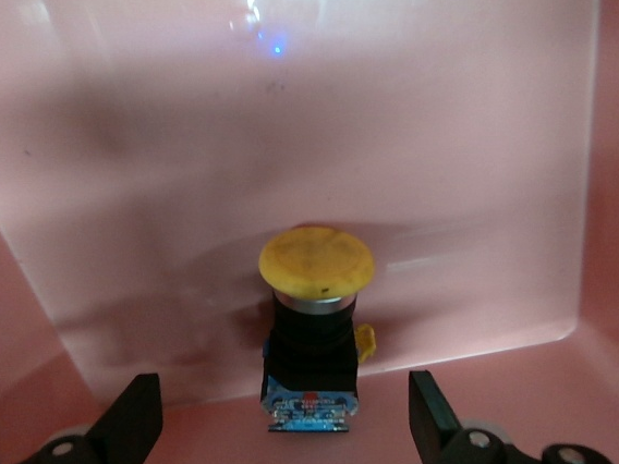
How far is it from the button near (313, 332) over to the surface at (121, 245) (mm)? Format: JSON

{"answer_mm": 83}

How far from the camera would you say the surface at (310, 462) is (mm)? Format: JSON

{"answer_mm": 170}

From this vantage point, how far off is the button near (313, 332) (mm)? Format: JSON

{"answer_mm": 159}

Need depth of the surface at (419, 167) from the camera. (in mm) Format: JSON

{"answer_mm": 155}

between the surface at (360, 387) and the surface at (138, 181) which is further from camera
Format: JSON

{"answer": "surface at (360, 387)"}

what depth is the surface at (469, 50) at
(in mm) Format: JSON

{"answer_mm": 138}

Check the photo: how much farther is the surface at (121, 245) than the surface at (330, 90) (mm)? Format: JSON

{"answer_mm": 25}

